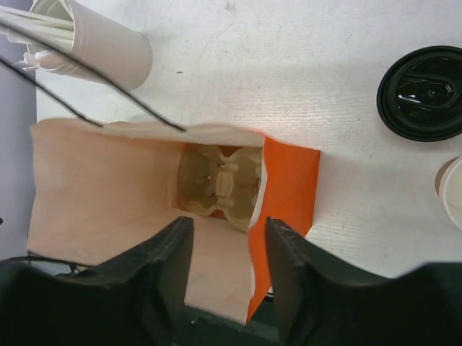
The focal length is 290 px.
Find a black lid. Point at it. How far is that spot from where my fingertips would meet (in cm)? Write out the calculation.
Where the fingertips would meet: at (223, 207), depth ≈ 14.9 cm
Black lid: at (419, 97), depth ≈ 25.8 cm
Ahead = object depth - fingertip depth = 25.8 - 14.9 = 10.9 cm
Right of the fingertips ≈ 17.8 cm
Down from the fingertips ≈ -8.7 cm
Distance = sqrt(ahead^2 + right^2 + down^2) = sqrt(10.9^2 + 17.8^2 + (-8.7)^2) = 22.6 cm
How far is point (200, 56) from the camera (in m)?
0.464
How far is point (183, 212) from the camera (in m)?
0.432
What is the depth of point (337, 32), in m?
0.376
